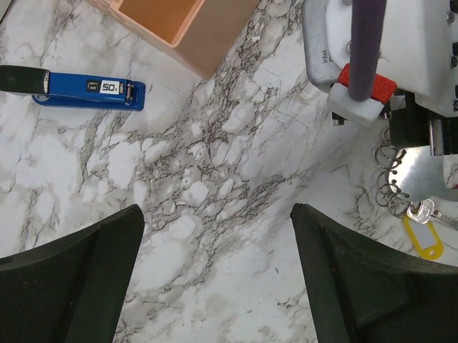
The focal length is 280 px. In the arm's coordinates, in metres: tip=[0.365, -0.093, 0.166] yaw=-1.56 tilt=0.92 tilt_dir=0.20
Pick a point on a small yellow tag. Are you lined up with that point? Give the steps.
Small yellow tag: at (426, 242)
Going straight down, the gripper lands at: (257, 195)
Offset right in the image ≈ 0.158 m
Offset up in the image ≈ -0.044 m
Image right, in the arm's axes = (cos(yaw), sin(yaw)) = (cos(-1.56), sin(-1.56)) = (0.011, -1.000)
Image up, in the arm's axes = (-sin(yaw), cos(yaw)) = (1.000, 0.011)
Move = offset right * image right + offset up * image up = 0.158 * (0.011, -1.000) + (-0.044) * (1.000, 0.011) = (-0.042, -0.158) m
New position = tip + move = (0.365, -0.093) + (-0.042, -0.158) = (0.323, -0.251) m
Length of the move = sqrt((-0.042)^2 + (-0.158)^2) = 0.163 m
Lined up (within 0.02 m)? 0.163 >= 0.02, so no
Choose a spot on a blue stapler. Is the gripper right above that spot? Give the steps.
Blue stapler: at (56, 89)
Going straight down, the gripper lands at: (257, 195)
Offset right in the image ≈ -0.201 m
Offset up in the image ≈ 0.111 m
Image right, in the arm's axes = (cos(yaw), sin(yaw)) = (cos(-1.56), sin(-1.56)) = (0.011, -1.000)
Image up, in the arm's axes = (-sin(yaw), cos(yaw)) = (1.000, 0.011)
Move = offset right * image right + offset up * image up = -0.201 * (0.011, -1.000) + 0.111 * (1.000, 0.011) = (0.109, 0.202) m
New position = tip + move = (0.365, -0.093) + (0.109, 0.202) = (0.474, 0.109) m
Length of the move = sqrt(0.109^2 + 0.202^2) = 0.230 m
Lined up (within 0.02 m)? 0.230 >= 0.02, so no
